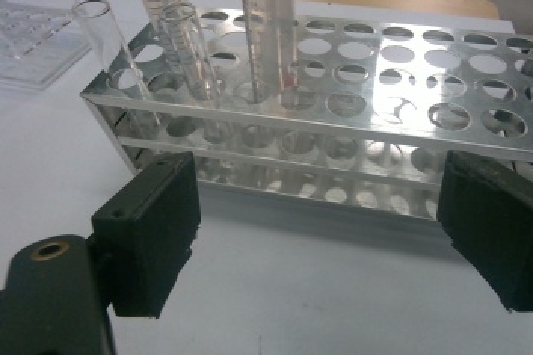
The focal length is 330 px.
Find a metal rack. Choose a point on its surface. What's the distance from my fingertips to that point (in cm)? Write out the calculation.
Where the fingertips would meet: pixel (321, 192), depth ≈ 11.2 cm
Metal rack: pixel (412, 91), depth ≈ 16.0 cm
Ahead = object depth - fingertip depth = 16.0 - 11.2 = 4.8 cm
Right of the fingertips ≈ 4.8 cm
Down from the fingertips ≈ -4.7 cm
Total distance = √(ahead² + right² + down²) = √(4.8² + 4.8² + (-4.7)²) = 8.3 cm
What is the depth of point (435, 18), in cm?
35.5
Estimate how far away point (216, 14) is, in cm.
21.7
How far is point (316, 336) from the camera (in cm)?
16.1
